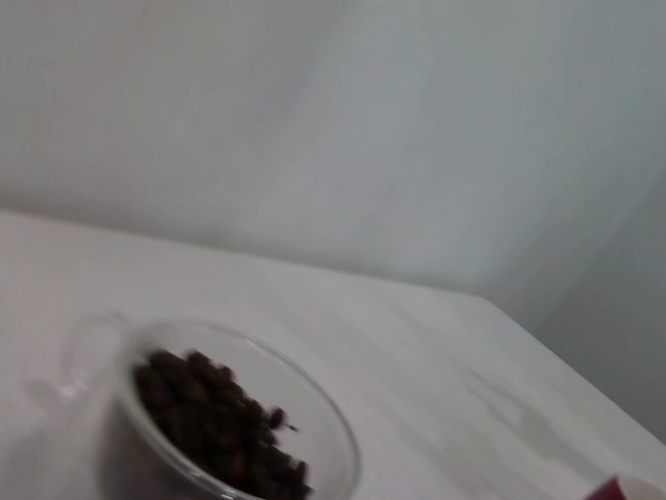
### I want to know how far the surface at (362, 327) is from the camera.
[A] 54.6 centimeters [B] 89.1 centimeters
A

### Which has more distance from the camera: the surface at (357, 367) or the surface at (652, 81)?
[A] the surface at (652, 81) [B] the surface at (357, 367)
A

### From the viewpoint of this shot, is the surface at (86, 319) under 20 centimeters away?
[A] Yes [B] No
B

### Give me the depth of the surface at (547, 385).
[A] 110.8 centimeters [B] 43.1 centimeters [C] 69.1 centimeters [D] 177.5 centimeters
C

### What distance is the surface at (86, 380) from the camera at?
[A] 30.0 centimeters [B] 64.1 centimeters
A

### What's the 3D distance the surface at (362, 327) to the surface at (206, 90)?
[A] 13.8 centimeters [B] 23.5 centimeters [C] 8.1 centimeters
B

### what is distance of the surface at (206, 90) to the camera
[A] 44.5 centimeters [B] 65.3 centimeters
A

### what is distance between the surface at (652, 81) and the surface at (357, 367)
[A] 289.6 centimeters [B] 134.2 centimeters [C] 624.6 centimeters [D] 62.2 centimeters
D

